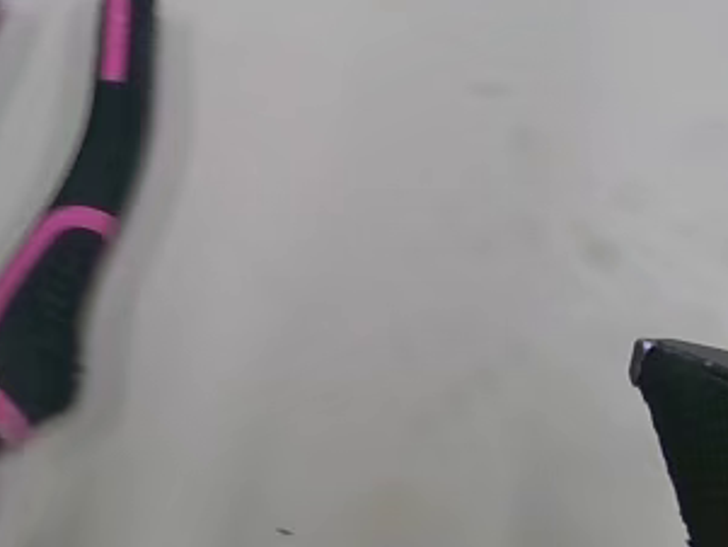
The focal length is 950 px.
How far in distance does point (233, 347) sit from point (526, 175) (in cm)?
7.0

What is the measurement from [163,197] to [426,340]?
60 millimetres

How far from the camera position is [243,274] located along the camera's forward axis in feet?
0.61

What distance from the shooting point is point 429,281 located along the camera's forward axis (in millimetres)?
188

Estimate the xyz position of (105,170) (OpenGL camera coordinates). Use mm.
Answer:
(-49, 20, -179)

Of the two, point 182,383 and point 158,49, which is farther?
point 158,49

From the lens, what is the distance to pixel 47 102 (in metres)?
0.20

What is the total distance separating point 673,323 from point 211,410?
0.09 metres

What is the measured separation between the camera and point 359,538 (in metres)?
0.16

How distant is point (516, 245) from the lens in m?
0.19

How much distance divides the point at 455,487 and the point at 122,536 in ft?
0.19

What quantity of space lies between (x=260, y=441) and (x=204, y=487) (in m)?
0.01

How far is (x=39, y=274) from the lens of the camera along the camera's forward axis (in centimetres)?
16.4

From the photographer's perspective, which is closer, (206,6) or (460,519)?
(460,519)

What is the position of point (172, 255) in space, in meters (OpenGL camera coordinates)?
(-0.038, 0.004, -0.186)

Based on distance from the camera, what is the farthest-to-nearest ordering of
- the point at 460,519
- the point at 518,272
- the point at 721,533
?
the point at 518,272 > the point at 460,519 > the point at 721,533

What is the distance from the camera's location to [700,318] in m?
0.19

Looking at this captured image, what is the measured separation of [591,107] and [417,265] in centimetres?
5.4

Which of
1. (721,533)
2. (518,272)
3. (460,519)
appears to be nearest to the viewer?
(721,533)

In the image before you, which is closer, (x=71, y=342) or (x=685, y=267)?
(x=71, y=342)

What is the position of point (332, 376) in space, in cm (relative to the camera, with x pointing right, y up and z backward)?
(-0.6, -1.9, -17.6)

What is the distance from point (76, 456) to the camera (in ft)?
0.54

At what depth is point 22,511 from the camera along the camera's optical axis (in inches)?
6.27
